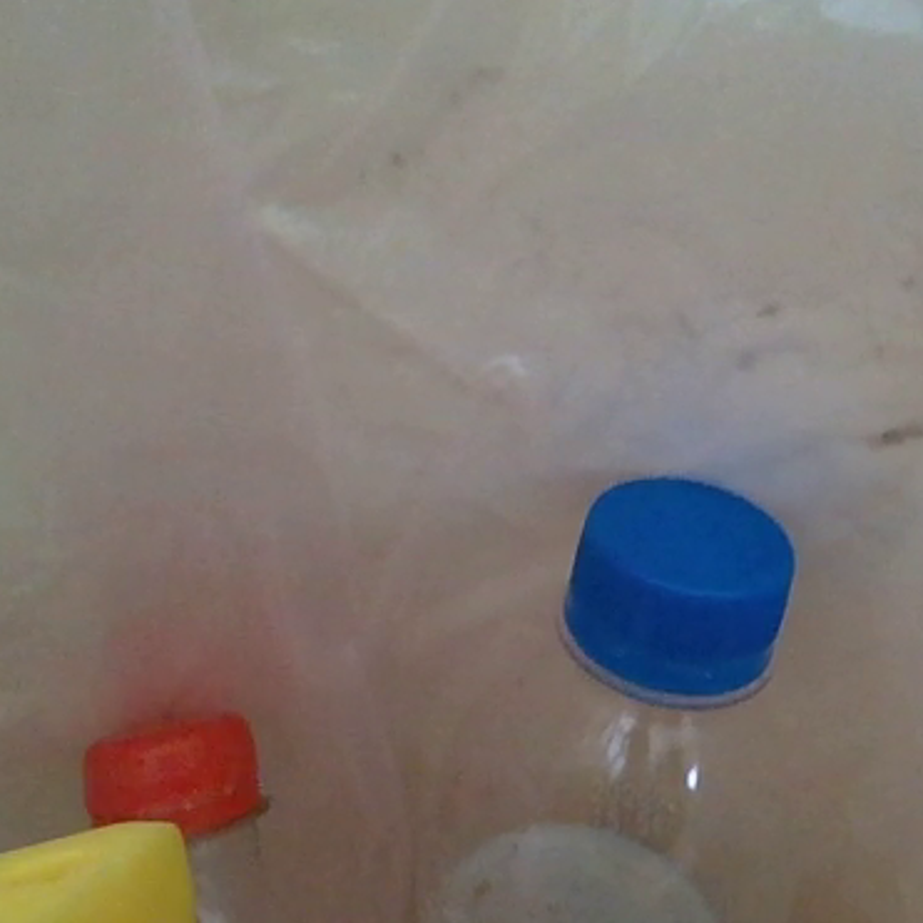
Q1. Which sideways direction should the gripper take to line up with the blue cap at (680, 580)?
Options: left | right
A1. right

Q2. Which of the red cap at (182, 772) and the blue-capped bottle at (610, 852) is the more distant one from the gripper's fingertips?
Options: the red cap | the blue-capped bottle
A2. the red cap

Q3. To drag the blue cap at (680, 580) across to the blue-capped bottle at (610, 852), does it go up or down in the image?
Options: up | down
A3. down

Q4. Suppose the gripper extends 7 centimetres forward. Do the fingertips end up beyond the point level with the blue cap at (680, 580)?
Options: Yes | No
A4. Yes

